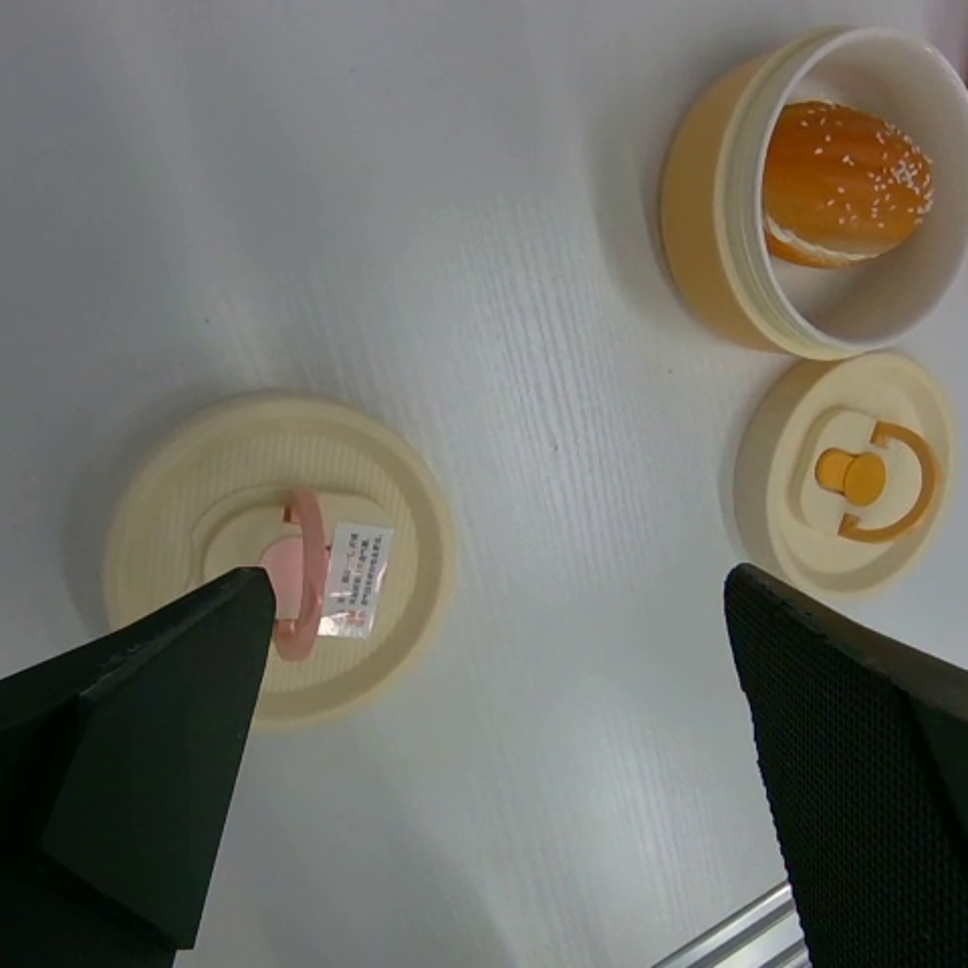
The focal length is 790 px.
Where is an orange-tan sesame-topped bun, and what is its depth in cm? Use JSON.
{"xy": [845, 180], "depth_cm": 26.5}
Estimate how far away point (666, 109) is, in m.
0.295
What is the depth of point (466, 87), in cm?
26.5
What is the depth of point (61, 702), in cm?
8.3
